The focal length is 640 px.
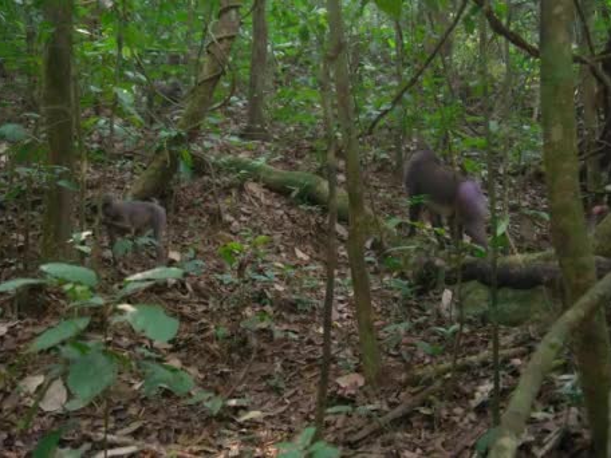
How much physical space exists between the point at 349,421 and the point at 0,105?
4.14m

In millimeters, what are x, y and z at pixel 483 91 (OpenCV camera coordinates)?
(1040, -804, 3727)

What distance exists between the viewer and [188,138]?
6.50 meters

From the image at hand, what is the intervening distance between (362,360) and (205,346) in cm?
142

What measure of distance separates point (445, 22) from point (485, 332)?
3.88 m

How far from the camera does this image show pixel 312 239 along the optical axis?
7375 millimetres

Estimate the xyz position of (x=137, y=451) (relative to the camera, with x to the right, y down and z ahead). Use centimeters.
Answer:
(-99, 132, 379)

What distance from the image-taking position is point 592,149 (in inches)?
213

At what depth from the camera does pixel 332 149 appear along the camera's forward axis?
10.7ft

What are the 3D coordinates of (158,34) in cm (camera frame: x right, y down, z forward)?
(-188, -250, 822)

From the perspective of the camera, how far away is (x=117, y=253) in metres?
5.44

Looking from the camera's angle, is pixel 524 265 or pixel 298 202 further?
pixel 298 202

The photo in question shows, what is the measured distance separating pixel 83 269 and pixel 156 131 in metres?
5.41

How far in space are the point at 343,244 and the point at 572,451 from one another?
188 inches

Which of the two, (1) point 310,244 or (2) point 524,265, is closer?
(2) point 524,265

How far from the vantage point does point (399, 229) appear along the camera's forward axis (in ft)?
24.9

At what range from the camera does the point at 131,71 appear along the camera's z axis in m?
5.54

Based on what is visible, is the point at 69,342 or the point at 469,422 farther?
the point at 469,422

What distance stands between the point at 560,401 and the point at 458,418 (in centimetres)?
59

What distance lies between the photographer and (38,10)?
538cm

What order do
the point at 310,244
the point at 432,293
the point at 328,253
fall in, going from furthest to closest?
the point at 310,244, the point at 432,293, the point at 328,253

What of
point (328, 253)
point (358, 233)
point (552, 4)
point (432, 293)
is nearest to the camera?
point (552, 4)

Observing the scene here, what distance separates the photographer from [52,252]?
15.9 feet
